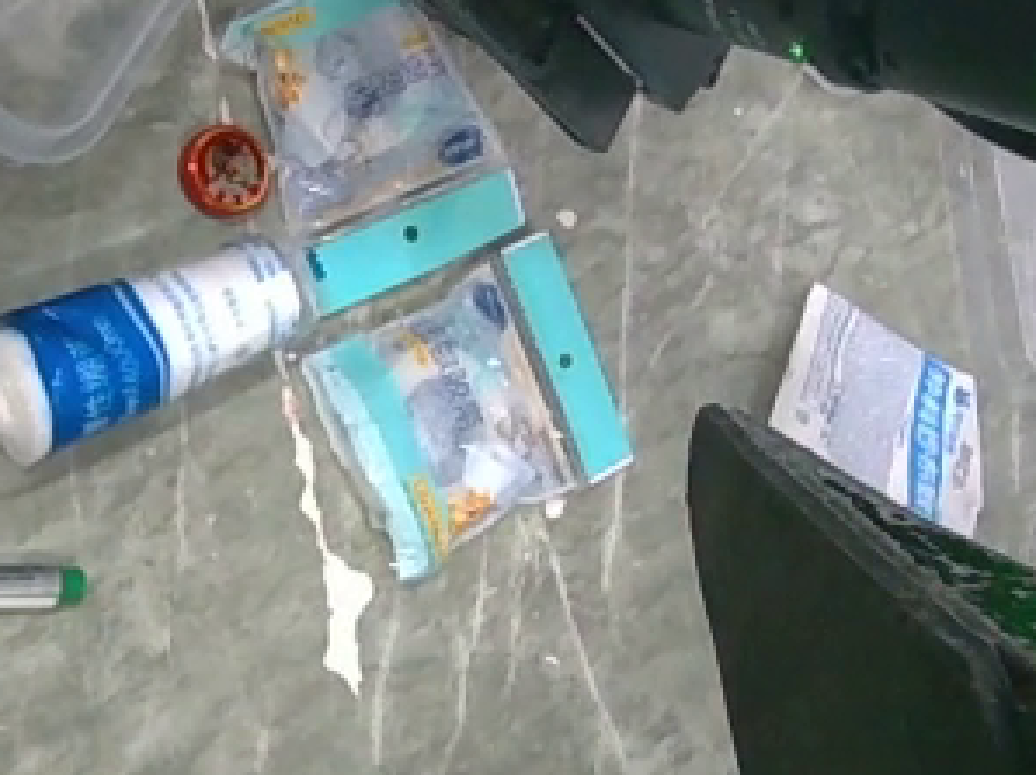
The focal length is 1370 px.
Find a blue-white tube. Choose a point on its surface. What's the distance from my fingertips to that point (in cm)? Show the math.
Where the fingertips would meet: pixel (379, 438), depth ≈ 14.9 cm
Blue-white tube: pixel (74, 363), depth ≈ 32.1 cm
Forward = object depth − fingertip depth = 32.1 − 14.9 = 17.2 cm
Right of the fingertips ≈ -7.0 cm
Down from the fingertips ≈ 0.4 cm
Straight-line distance = √(forward² + right² + down²) = √(17.2² + (-7.0)² + 0.4²) = 18.6 cm
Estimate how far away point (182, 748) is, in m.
0.353
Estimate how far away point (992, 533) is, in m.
0.543
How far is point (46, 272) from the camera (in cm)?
35.5
